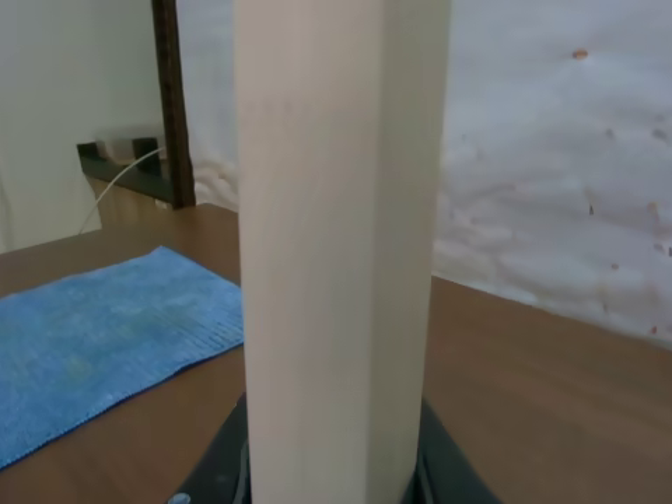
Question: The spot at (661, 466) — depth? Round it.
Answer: 29 cm

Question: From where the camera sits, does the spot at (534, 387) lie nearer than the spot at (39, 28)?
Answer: yes

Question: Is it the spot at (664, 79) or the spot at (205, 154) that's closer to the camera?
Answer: the spot at (664, 79)

